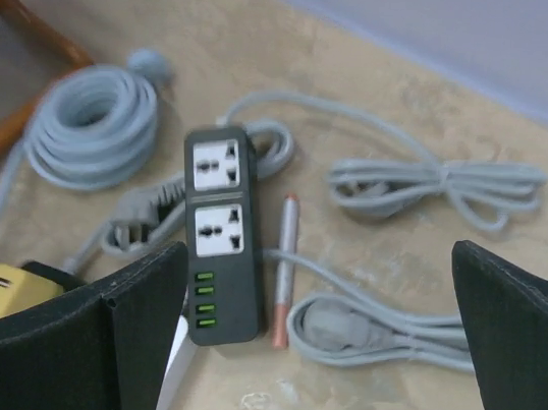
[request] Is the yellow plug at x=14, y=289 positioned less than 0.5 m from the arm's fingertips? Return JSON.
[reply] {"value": true}
